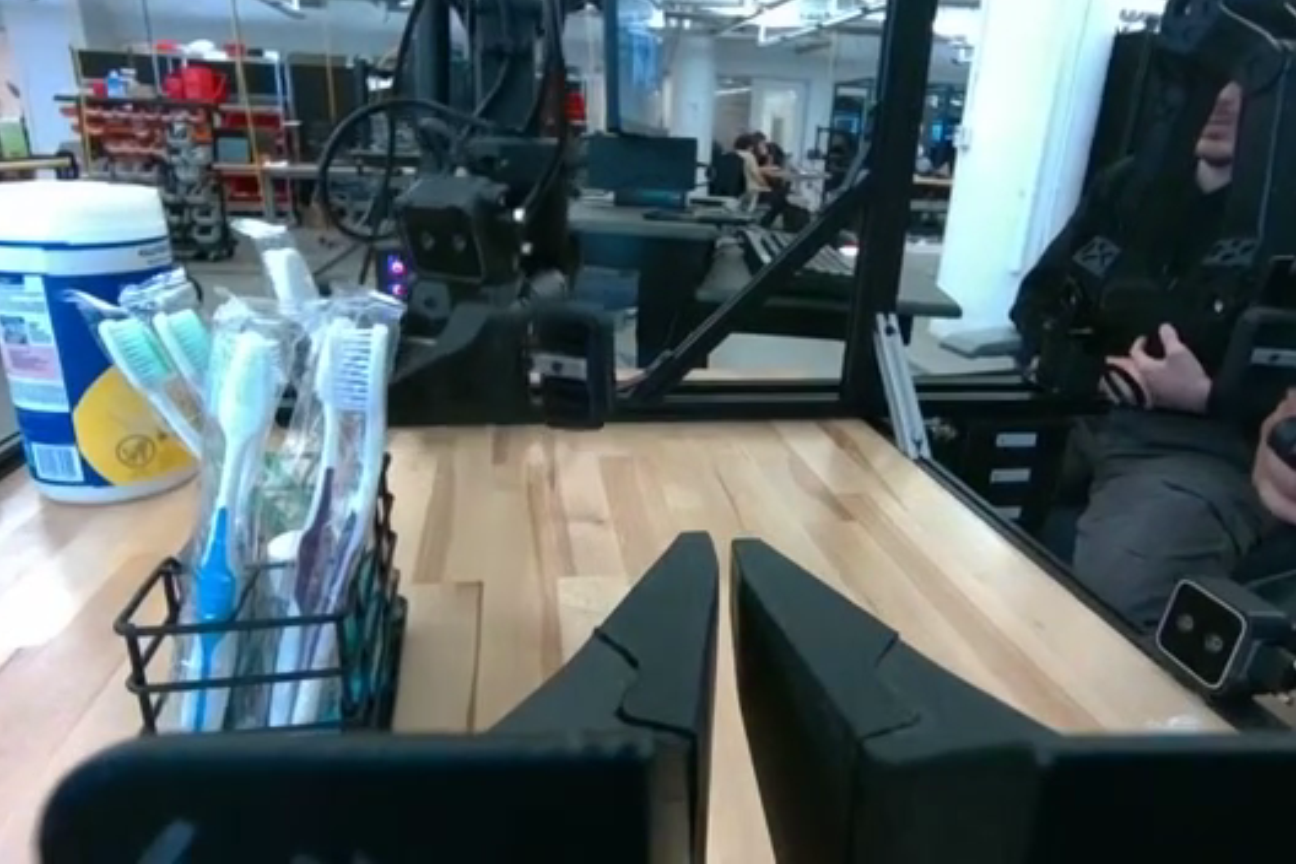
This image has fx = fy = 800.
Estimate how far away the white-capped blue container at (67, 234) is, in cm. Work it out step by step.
Physical size ≈ 23.3 cm
Opposite edges: (61, 182), (116, 499)
Apparent size = √((116 − 61)² + (499 − 182)²) = 322 px
Distance = focal length × physical size / apparent size = 800 × 23.3 / 322 = 57.9 cm
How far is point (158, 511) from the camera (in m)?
0.598
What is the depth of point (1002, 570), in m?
0.583
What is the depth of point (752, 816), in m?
0.367
